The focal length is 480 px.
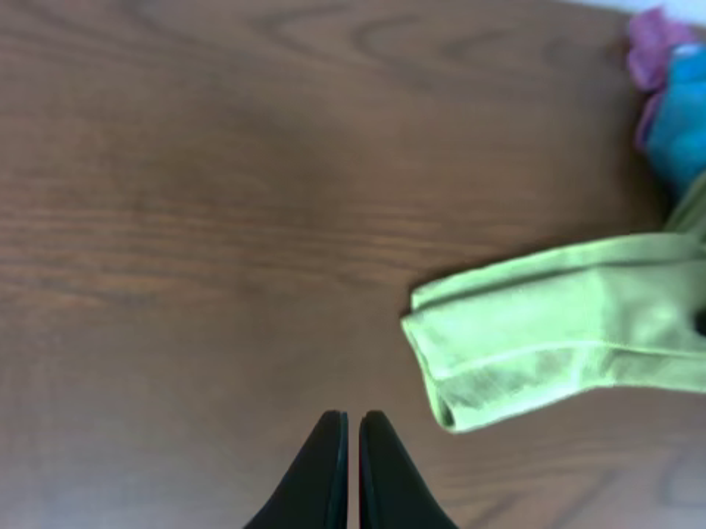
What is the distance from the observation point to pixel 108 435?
0.984 ft

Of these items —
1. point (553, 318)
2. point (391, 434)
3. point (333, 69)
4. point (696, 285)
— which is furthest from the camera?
point (333, 69)

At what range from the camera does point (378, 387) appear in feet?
1.216

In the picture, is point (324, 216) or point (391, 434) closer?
point (391, 434)

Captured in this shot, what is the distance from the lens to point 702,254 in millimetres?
459

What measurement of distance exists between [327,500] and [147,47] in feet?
1.368

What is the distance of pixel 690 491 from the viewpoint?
0.446 meters

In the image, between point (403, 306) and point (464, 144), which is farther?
point (464, 144)

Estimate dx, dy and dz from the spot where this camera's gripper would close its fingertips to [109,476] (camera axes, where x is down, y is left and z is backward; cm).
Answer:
(9.8, 15.0, -19.9)

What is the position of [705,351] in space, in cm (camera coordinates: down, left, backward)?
(6.6, -26.6, -35.7)

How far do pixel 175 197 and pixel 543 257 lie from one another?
12.80 inches

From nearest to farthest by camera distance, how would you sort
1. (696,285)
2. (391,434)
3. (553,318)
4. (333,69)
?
(391,434) → (696,285) → (553,318) → (333,69)

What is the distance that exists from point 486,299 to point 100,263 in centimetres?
29.9

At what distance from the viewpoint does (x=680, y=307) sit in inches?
14.05

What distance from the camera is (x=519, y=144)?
49.8 centimetres

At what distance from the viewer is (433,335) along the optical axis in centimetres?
39.0

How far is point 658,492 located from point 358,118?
1.443 feet

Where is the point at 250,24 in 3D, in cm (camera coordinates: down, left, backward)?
(-21.5, 9.1, -42.5)

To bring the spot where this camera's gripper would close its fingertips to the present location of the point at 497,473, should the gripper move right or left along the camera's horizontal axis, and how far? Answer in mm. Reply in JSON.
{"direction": "right", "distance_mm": 118}

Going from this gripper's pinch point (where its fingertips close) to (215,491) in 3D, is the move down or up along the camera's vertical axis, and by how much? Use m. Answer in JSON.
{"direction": "down", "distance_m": 0.116}

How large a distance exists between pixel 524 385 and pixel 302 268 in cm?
21.2

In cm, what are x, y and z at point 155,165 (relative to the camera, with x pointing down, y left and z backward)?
(-7.5, 14.9, -36.0)

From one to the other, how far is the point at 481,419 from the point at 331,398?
128 mm

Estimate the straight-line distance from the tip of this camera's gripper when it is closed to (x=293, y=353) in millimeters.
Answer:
266

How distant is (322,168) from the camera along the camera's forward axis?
409mm

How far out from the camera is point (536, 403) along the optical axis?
0.410 m

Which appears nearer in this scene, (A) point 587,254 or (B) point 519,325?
(B) point 519,325
